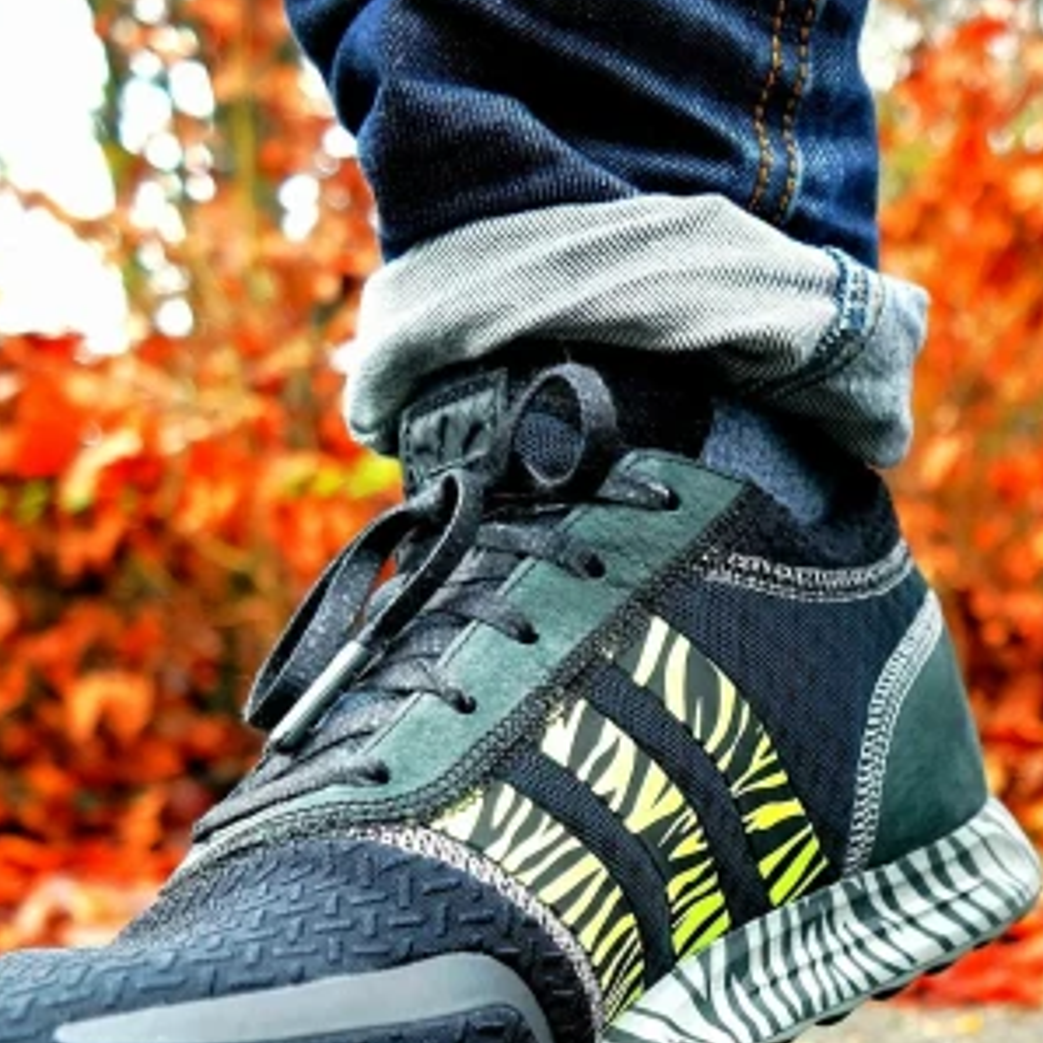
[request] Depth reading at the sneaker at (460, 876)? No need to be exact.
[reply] about 0.58 m
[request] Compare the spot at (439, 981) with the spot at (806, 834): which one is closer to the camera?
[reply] the spot at (439, 981)
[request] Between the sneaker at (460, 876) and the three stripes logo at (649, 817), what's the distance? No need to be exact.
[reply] about 0.05 m
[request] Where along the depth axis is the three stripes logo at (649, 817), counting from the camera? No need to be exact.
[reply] about 0.62 m
